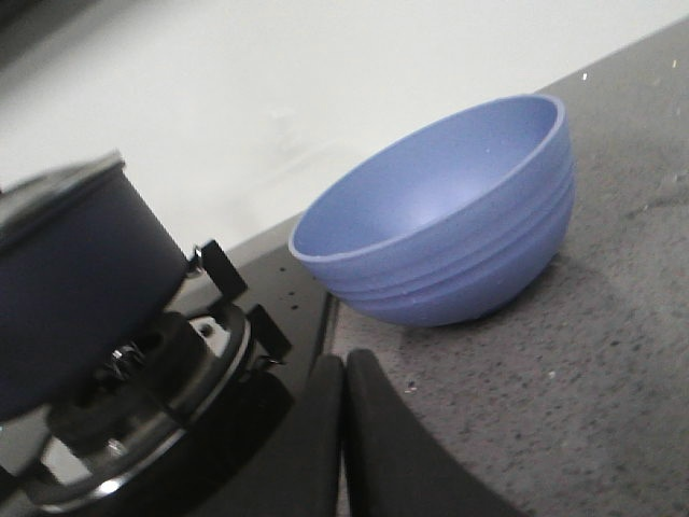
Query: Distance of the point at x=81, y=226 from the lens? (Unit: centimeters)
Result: About 29.0 centimeters.
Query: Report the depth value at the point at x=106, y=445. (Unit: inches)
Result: About 12.8 inches.
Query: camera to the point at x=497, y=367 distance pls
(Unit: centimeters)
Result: About 22.8 centimeters.
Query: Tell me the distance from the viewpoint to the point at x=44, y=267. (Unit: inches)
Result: About 10.9 inches.
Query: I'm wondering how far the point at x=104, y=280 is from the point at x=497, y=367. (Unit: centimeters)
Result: About 21.5 centimeters.
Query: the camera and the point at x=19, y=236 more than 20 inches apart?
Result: No.
